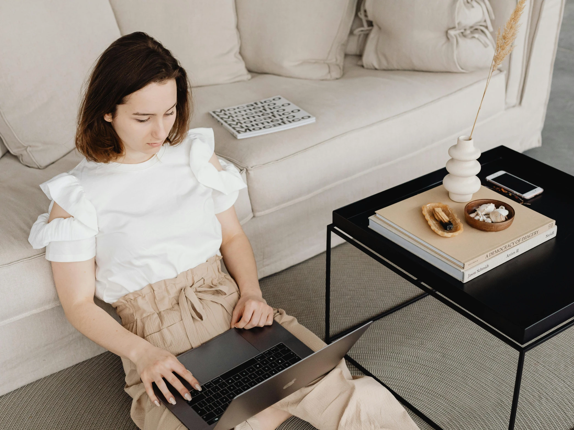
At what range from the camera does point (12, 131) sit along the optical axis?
5.65ft

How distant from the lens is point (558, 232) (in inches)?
52.4

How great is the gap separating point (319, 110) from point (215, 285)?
798 mm

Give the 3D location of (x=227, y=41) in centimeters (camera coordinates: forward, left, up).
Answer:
(219, 23, 66)

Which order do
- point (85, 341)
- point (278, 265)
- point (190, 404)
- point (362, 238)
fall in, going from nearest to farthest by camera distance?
point (190, 404) → point (362, 238) → point (85, 341) → point (278, 265)

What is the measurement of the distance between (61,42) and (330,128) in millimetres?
865

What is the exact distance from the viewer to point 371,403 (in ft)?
3.84

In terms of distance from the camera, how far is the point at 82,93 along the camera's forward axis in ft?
5.54

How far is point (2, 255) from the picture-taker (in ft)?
4.44

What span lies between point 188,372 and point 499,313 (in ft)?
2.00

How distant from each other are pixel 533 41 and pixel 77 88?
1.69 meters

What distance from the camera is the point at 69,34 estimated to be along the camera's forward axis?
1.78m

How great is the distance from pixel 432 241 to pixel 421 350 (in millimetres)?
513

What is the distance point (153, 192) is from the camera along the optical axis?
49.7 inches

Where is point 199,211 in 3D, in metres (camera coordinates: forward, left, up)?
(1.31, 0.20, 0.01)

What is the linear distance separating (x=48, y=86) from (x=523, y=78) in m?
1.77

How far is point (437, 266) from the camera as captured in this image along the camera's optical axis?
1.22m

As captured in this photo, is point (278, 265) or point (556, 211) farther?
point (278, 265)

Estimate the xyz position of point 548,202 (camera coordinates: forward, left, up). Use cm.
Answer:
(145, -65, 3)

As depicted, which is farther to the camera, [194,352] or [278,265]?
[278,265]

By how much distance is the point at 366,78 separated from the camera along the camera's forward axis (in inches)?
84.6

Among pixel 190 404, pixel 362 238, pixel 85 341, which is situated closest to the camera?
pixel 190 404

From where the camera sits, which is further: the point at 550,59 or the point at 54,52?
the point at 550,59
